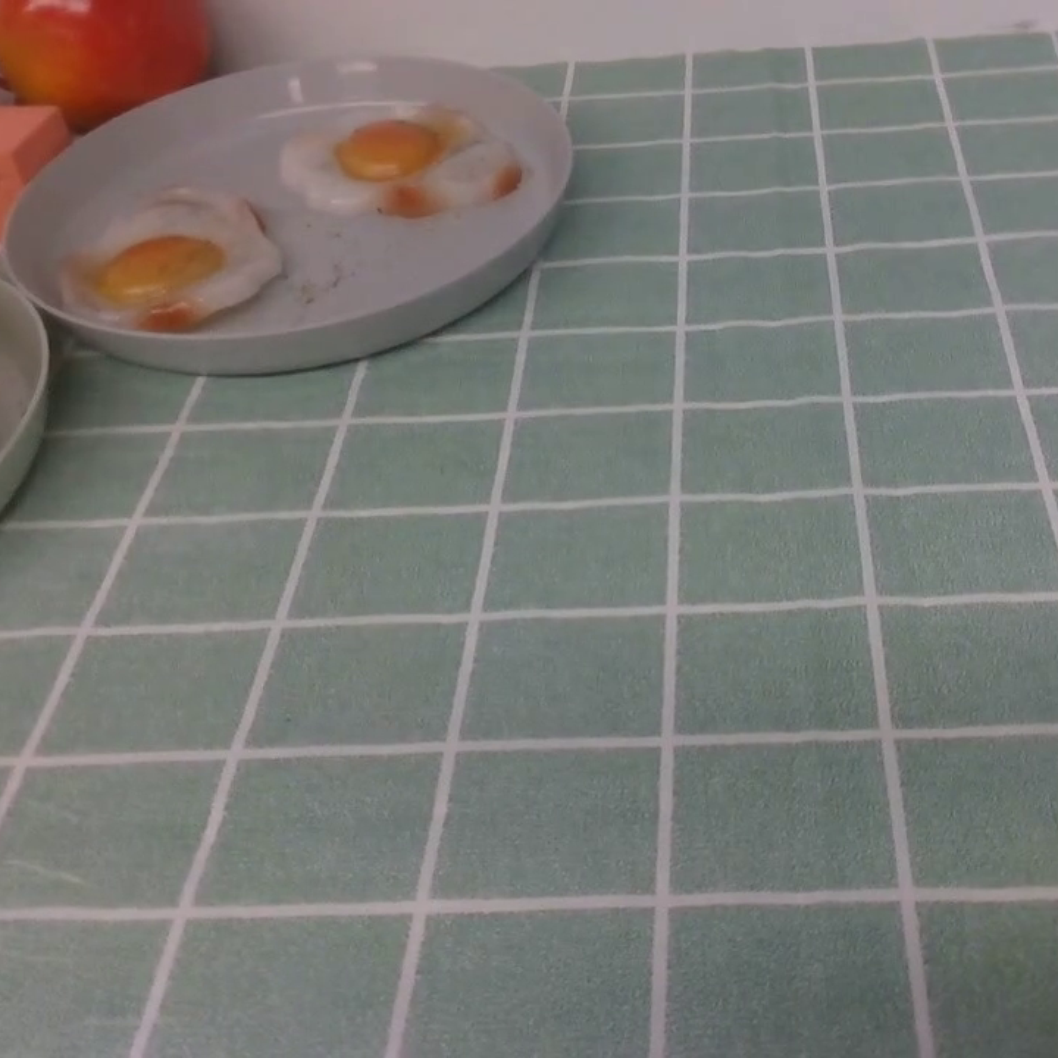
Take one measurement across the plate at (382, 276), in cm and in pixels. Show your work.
True size ≈ 18.2 cm
Edges: (6, 263), (569, 172)
Size in the image = √((569 - 6)² + (263 - 172)²) = 570 px
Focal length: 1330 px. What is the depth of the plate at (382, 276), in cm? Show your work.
Depth = focal length × true size / size in the image = 1330 × 18.2 / 570 = 42.5 cm
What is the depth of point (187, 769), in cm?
29.5
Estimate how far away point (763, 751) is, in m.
0.29
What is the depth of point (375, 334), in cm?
39.5
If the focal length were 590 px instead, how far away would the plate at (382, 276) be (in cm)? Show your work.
Depth = focal length × true size / size in the image = 590 × 18.2 / 570 = 18.8 cm
